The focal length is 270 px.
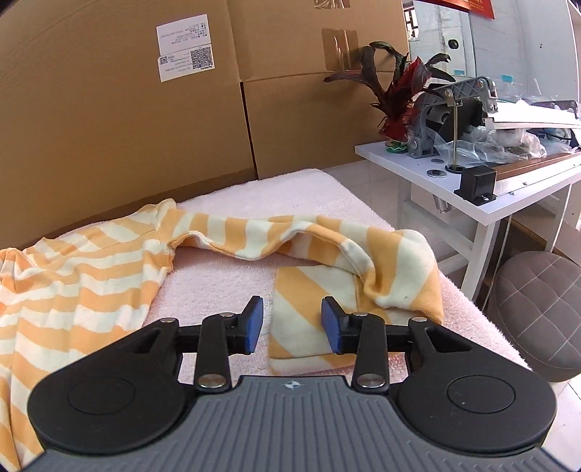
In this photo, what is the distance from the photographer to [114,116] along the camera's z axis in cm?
29.4

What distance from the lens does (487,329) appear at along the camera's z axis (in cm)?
13.8

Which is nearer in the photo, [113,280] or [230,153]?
[113,280]

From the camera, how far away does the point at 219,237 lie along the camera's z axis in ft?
0.80

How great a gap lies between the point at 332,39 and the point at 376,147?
198 mm

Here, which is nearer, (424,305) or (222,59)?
(424,305)

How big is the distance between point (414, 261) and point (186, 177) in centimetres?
35.3

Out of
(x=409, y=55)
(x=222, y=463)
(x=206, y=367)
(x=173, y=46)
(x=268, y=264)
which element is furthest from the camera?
(x=409, y=55)

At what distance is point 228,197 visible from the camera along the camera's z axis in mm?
352

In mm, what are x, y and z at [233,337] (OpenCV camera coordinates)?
(-21, 33, 86)

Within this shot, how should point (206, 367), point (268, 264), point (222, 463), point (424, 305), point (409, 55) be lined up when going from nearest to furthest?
point (222, 463) → point (206, 367) → point (424, 305) → point (268, 264) → point (409, 55)

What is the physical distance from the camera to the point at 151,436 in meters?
0.04

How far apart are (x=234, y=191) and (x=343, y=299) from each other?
256mm

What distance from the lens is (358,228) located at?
0.18m

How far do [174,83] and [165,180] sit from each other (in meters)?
0.15

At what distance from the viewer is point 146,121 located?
12.46 inches

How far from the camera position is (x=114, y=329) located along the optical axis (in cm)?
17.1

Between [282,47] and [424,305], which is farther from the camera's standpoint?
[282,47]

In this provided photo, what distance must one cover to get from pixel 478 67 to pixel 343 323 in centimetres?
68.1

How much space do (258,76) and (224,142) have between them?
0.11 m

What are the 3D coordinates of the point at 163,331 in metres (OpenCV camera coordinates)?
(-0.044, 0.030, 0.079)

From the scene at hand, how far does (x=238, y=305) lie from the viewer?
0.19 meters

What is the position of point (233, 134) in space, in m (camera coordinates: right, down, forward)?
(-0.091, -0.155, 0.370)
